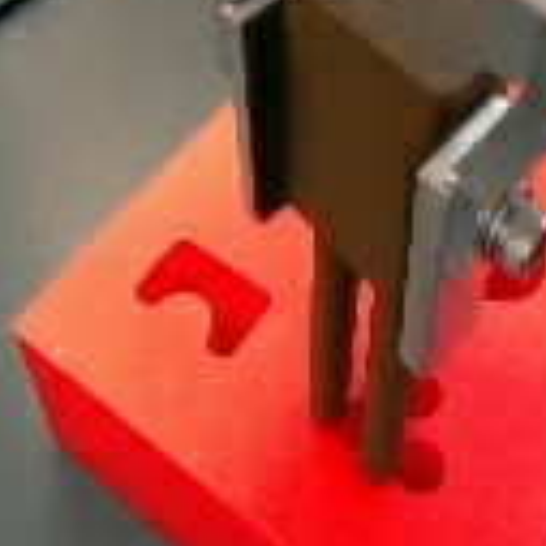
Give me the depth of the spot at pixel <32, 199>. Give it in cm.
34.0
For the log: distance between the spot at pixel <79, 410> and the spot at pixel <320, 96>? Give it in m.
0.125
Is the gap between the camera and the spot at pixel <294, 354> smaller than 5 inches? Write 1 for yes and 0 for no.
0
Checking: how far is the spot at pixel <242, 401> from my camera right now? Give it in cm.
20.2
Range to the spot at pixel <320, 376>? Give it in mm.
190
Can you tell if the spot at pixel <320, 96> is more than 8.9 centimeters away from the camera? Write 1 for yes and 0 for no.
1
